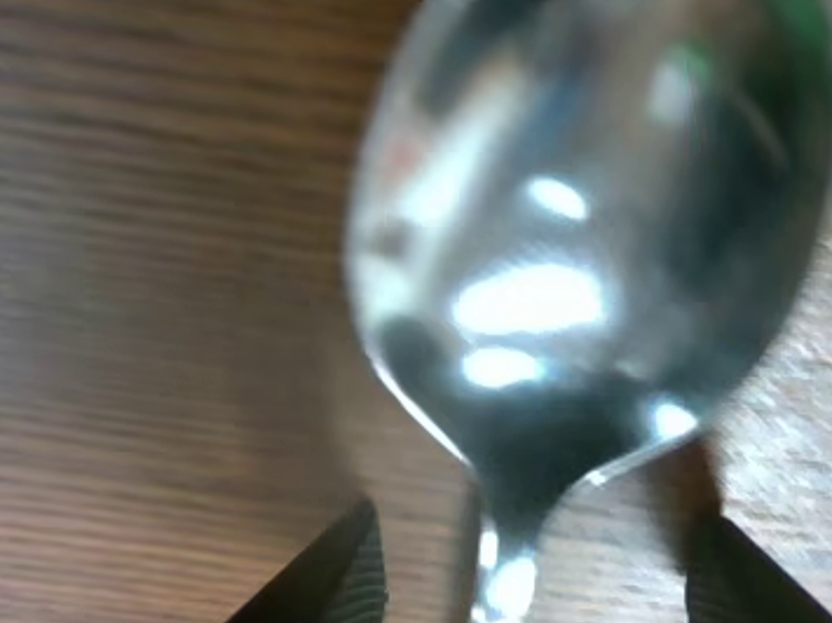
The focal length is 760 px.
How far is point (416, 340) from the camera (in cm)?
7.9
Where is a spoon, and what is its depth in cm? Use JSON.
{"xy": [605, 129], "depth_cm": 6.9}
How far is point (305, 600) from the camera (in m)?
0.070
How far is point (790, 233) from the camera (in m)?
0.077
